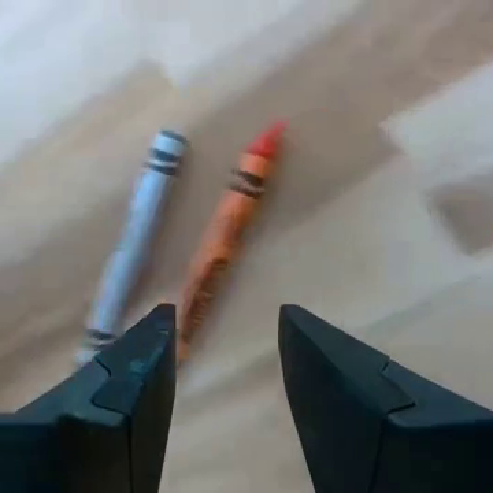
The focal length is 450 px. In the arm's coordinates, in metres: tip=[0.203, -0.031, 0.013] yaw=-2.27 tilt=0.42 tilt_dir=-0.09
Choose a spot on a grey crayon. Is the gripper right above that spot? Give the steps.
Grey crayon: pixel (133, 234)
Where the gripper would land: (248, 311)
Offset right in the image ~ -0.037 m
Offset up in the image ~ 0.024 m
Image right, in the arm's axes = (cos(yaw), sin(yaw)) = (cos(-2.27), sin(-2.27)) = (-0.644, -0.765)
Image up, in the arm's axes = (-sin(yaw), cos(yaw)) = (0.765, -0.644)
Move = offset right * image right + offset up * image up = -0.037 * (-0.644, -0.765) + 0.024 * (0.765, -0.644) = (0.042, 0.013) m
New position = tip + move = (0.203, -0.031) + (0.042, 0.013) = (0.245, -0.018) m
Distance to move = sqrt(0.042**2 + 0.013**2) = 0.044 m
Lined up (within 0.02 m)? 0.044 >= 0.02, so no
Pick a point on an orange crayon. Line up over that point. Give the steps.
Orange crayon: pixel (223, 234)
Where the gripper would land: (248, 311)
Offset right in the image ~ -0.008 m
Offset up in the image ~ 0.023 m
Image right, in the arm's axes = (cos(yaw), sin(yaw)) = (cos(-2.27), sin(-2.27)) = (-0.644, -0.765)
Image up, in the arm's axes = (-sin(yaw), cos(yaw)) = (0.765, -0.644)
Move = offset right * image right + offset up * image up = -0.008 * (-0.644, -0.765) + 0.023 * (0.765, -0.644) = (0.023, -0.009) m
New position = tip + move = (0.203, -0.031) + (0.023, -0.009) = (0.226, -0.040) m
Distance to move = sqrt(0.023**2 + (-0.009)**2) = 0.025 m
Lined up before the move (within 0.02 m)? 0.025 >= 0.02, so no
